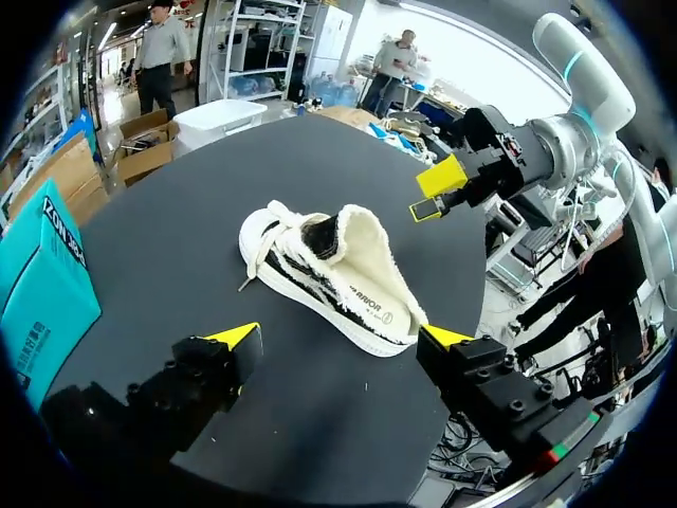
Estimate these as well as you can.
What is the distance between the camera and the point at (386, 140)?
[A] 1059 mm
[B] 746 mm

[A]

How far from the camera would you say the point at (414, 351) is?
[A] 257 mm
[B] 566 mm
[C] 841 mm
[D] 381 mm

[A]

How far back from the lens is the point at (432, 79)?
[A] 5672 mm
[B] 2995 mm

[B]

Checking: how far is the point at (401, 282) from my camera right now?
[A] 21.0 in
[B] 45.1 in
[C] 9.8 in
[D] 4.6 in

[C]

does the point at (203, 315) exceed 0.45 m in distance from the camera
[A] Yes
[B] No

[B]

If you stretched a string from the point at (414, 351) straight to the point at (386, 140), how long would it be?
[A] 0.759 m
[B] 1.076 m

[B]

